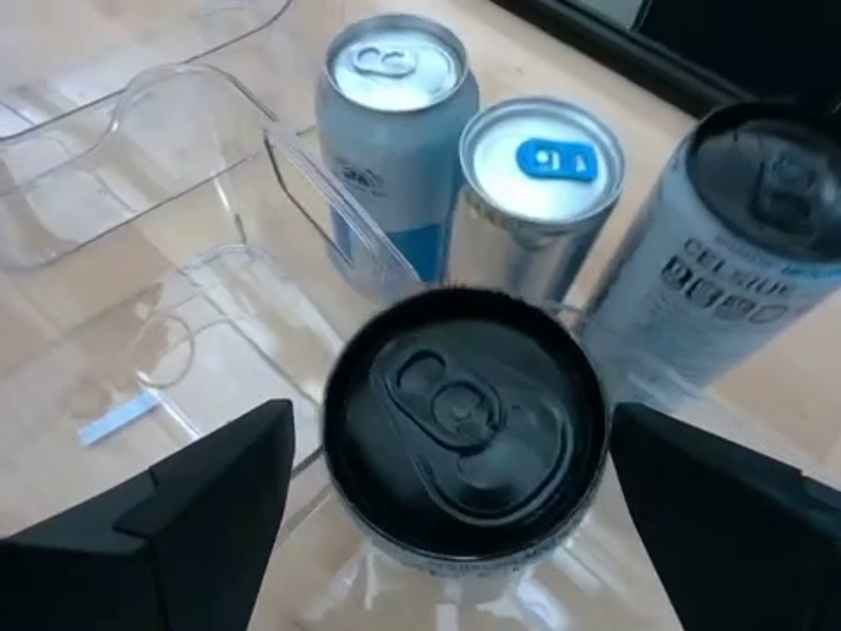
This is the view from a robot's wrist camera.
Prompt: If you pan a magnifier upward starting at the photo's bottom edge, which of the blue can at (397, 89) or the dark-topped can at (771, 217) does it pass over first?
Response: the dark-topped can

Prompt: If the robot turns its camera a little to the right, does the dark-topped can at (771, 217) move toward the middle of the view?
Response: yes

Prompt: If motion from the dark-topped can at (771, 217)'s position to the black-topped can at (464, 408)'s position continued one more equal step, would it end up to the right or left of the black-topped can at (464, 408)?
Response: left

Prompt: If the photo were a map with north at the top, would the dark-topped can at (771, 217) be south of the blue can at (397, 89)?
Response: yes

